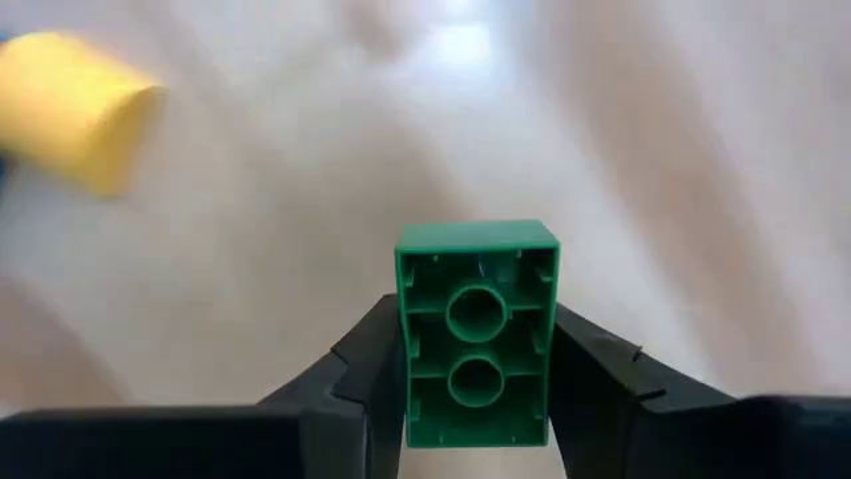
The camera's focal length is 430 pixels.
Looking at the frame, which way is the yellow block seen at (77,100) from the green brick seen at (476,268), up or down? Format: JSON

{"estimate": "up"}

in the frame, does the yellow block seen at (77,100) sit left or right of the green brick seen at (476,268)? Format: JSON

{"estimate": "left"}

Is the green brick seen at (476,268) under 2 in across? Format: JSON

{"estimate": true}

